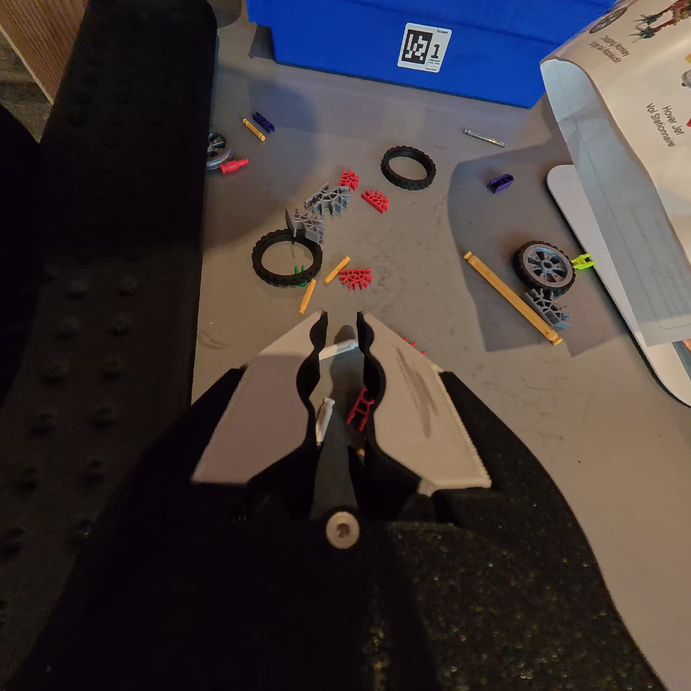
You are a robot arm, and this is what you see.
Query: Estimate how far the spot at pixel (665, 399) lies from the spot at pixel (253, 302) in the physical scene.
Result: Going straight from the spot at pixel (253, 302) to the spot at pixel (665, 399) covers 0.274 m.
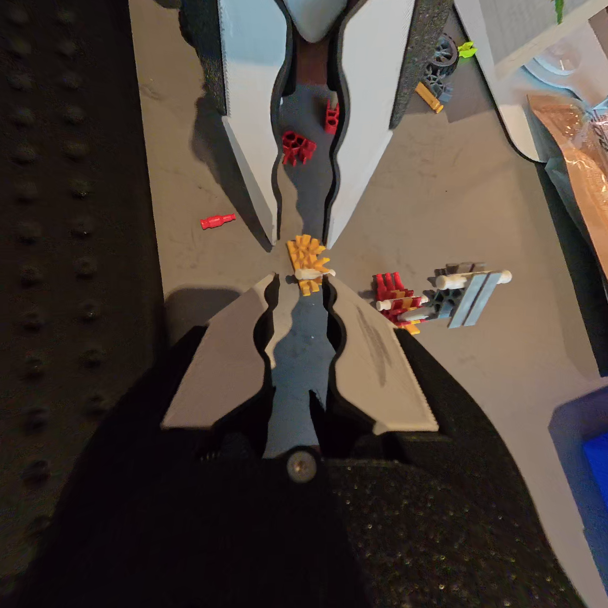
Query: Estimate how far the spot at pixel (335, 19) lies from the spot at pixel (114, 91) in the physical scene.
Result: Going straight from the spot at pixel (114, 91) to the spot at pixel (335, 19) covers 0.130 m.
